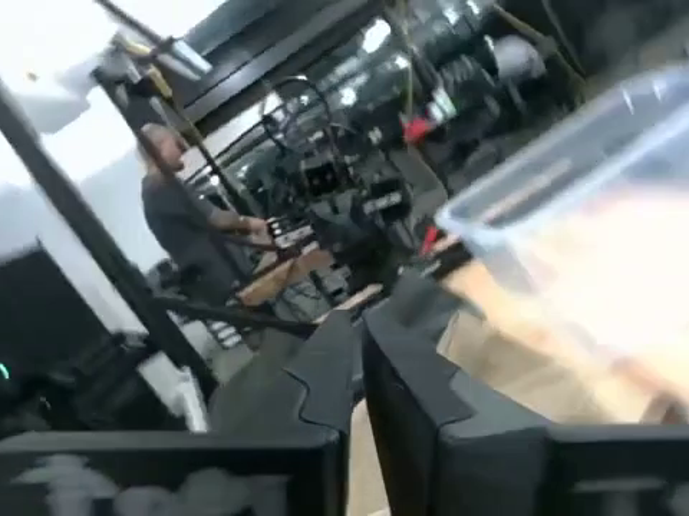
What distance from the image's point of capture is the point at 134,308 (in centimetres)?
74.6

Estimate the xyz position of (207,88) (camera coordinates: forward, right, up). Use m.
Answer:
(3.851, -1.153, 1.429)

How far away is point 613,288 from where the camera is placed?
14.63 inches

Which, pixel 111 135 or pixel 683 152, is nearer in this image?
pixel 683 152

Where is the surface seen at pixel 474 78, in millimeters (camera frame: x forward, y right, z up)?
(3970, 1088, 1516)

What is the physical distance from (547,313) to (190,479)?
0.418 metres

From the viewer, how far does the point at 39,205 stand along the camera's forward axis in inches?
124.60

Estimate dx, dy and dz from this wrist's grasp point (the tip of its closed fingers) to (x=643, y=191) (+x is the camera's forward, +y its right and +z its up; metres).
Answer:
(0.239, 0.213, 0.067)

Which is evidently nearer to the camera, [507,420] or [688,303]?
[507,420]

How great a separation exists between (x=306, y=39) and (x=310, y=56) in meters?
0.145

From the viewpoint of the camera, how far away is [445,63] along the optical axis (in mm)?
4016

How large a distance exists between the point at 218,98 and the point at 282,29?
78.6 cm

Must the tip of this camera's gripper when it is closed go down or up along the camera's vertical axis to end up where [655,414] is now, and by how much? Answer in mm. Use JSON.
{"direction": "down", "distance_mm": 84}

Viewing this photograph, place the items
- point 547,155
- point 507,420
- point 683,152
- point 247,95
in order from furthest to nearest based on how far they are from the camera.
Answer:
point 247,95 > point 547,155 > point 683,152 > point 507,420

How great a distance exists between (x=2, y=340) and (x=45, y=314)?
28.8 cm

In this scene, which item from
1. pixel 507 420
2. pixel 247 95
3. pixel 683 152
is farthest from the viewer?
pixel 247 95

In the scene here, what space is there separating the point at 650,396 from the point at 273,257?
1799mm

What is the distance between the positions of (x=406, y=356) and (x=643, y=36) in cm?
500.4

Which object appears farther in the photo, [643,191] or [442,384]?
[643,191]

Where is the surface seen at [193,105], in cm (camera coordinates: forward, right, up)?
(385.2, -127.5, 128.6)

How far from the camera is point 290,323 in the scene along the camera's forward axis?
0.771 metres

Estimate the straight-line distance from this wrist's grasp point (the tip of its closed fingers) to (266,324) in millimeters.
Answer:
675

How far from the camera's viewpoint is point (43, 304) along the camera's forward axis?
9.767ft

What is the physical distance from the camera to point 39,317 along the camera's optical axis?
2.931 metres

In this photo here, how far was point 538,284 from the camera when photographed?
0.367m

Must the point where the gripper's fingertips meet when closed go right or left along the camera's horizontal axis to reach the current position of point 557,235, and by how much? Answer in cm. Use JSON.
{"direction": "right", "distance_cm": 15.0}

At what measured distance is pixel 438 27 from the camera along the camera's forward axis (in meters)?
3.996
